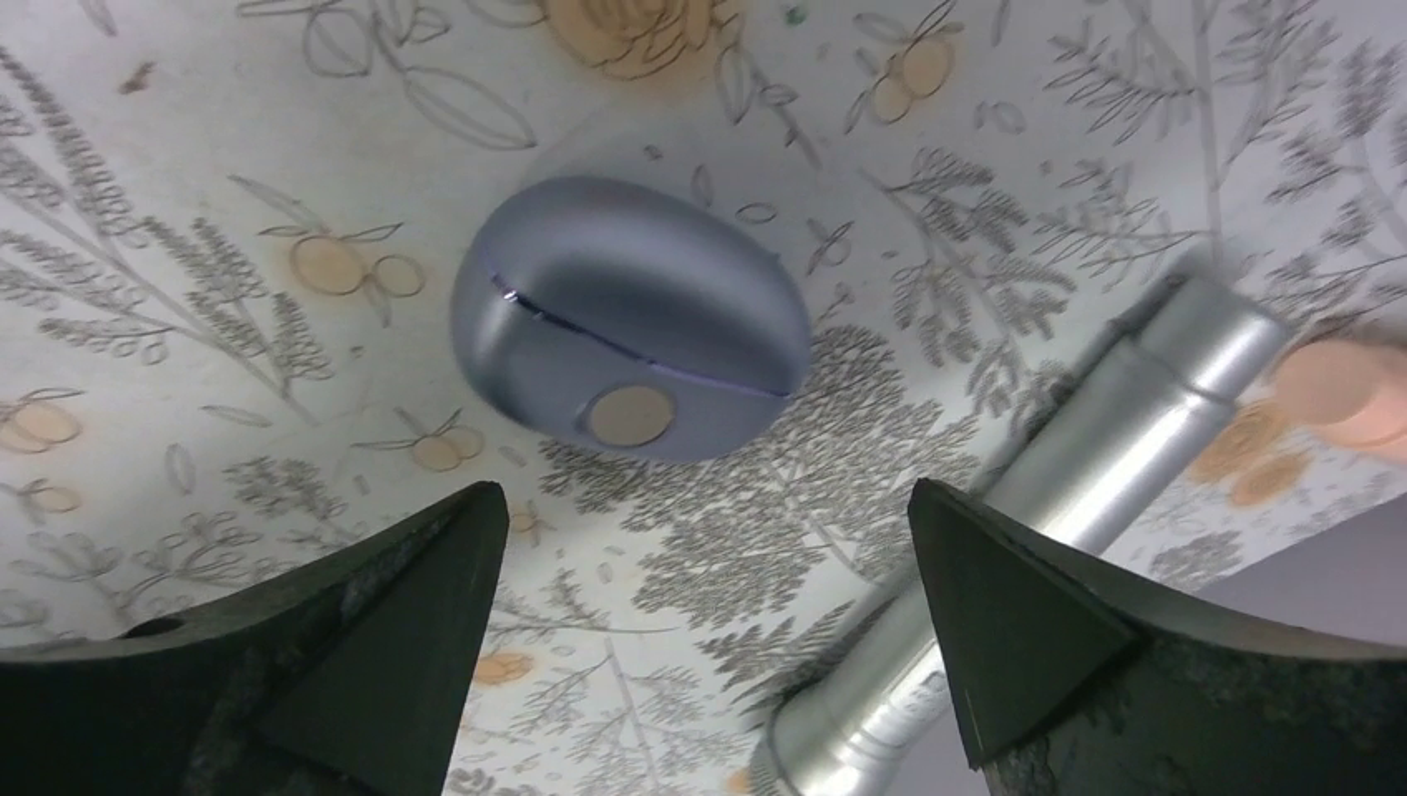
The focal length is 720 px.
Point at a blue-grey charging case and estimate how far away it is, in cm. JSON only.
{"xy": [632, 327], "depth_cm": 11.3}
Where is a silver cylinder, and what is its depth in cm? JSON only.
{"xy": [1150, 407], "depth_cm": 17.1}
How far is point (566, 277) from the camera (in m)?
0.107
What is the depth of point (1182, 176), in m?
0.153
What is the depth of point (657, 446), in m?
0.130
